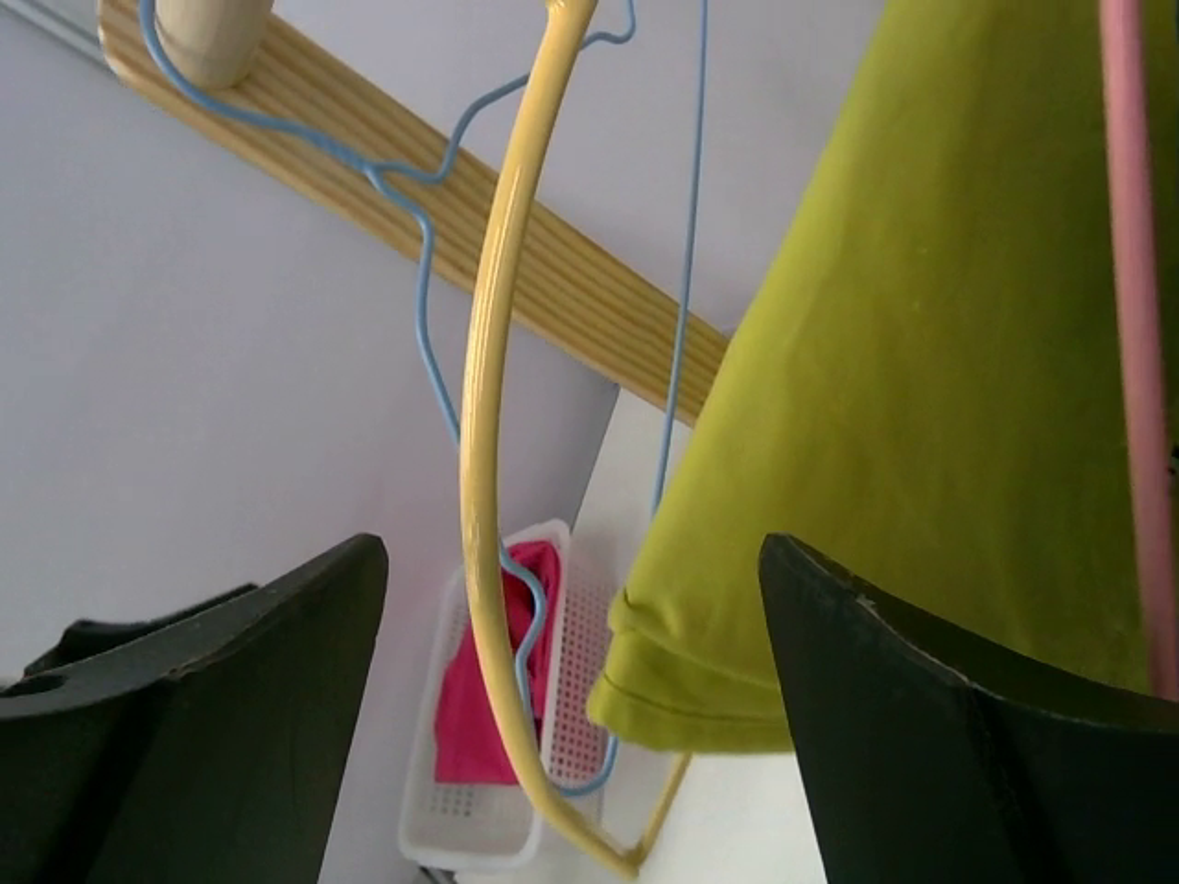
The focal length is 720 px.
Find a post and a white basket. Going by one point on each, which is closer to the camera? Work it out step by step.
Post: pixel (210, 37), depth ≈ 21.1 cm
White basket: pixel (455, 827), depth ≈ 82.1 cm
Comparison: 21.1 < 82.1
Closer to the camera: post
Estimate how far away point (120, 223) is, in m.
0.744
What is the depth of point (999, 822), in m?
0.065
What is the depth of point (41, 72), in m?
0.707
